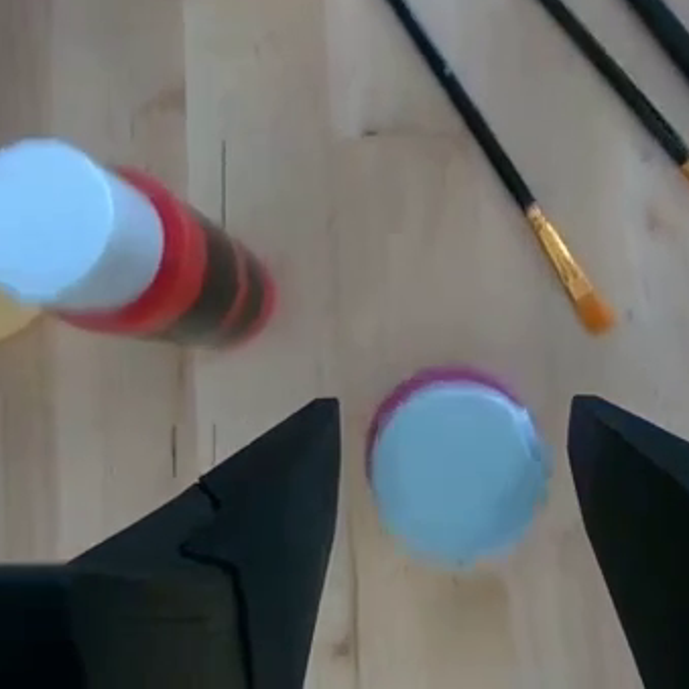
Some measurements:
Set the gripper width for the white cap near [454, 464]: how wide is it? In centimeters, please.

2.7 cm

Depth reading at the white cap near [454, 464]? In centimeters, please.

10.0 cm

Along the viewing direction, how far away is the red white-capped bottle near [94, 242]? In centimeters, please.

10.7 cm

